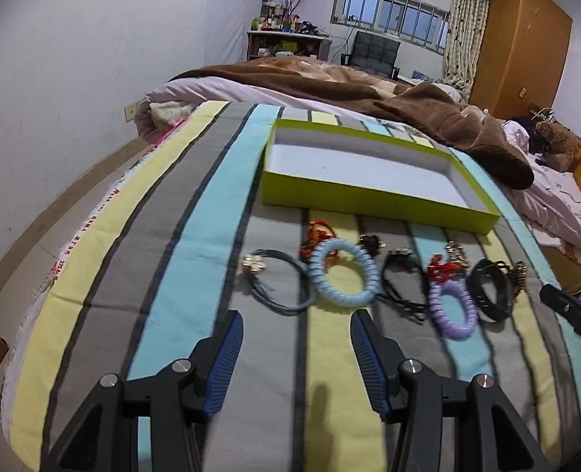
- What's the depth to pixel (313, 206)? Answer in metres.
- 0.236 m
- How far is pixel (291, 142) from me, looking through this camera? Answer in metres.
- 0.335 m
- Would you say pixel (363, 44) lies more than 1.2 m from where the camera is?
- Yes
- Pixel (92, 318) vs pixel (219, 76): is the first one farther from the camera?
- No
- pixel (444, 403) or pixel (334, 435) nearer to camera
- Pixel (444, 403)
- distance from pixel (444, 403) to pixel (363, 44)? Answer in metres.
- 2.792 m
